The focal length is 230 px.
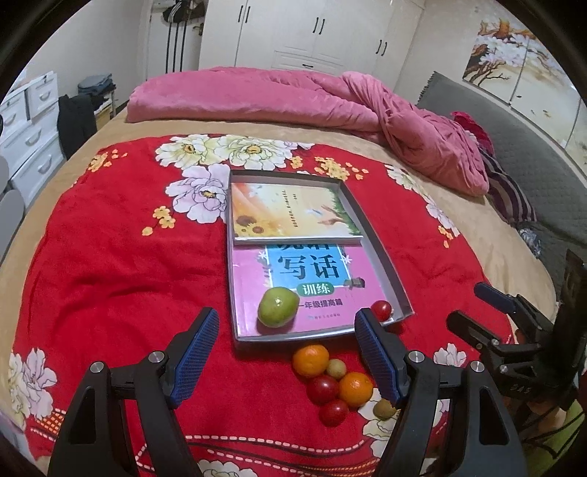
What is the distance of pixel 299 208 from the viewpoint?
381mm

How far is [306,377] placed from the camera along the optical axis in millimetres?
212

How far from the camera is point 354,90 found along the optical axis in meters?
0.832

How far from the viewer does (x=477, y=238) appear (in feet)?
1.650

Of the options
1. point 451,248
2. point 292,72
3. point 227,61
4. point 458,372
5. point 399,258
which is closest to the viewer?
point 458,372

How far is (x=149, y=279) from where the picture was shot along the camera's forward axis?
0.812 ft

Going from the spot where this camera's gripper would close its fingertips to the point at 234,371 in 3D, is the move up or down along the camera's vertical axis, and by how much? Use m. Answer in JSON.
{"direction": "down", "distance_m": 0.088}

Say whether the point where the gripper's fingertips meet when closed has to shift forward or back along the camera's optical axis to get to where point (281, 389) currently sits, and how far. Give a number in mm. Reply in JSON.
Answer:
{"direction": "forward", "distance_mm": 74}

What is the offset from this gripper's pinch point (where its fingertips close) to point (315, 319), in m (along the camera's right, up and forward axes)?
(0.032, -0.048, 0.133)

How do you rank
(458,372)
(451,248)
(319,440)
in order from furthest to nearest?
(451,248)
(319,440)
(458,372)

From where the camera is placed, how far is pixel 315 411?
0.647 feet

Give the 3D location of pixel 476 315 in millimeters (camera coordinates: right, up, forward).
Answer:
(365, -125, 314)

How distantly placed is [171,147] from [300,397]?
51.5cm

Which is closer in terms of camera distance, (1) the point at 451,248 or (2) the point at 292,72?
(1) the point at 451,248

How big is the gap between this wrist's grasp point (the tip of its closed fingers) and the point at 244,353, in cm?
12.5

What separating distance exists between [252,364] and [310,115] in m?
0.740

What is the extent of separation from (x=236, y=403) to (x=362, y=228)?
1.078 feet

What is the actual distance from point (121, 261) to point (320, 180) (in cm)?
38.0

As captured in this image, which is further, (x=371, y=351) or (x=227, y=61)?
(x=227, y=61)

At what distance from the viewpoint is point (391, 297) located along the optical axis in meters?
0.302

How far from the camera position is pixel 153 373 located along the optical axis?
64 mm

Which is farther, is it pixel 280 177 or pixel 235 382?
pixel 280 177

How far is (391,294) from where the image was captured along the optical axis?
303mm

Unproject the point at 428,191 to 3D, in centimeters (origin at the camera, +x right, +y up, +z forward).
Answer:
(44.3, 18.9, 60.5)

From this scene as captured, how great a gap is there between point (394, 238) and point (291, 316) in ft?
0.897

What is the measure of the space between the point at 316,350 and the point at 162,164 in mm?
428

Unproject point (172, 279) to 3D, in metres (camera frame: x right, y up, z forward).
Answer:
(-0.149, -0.037, 0.262)
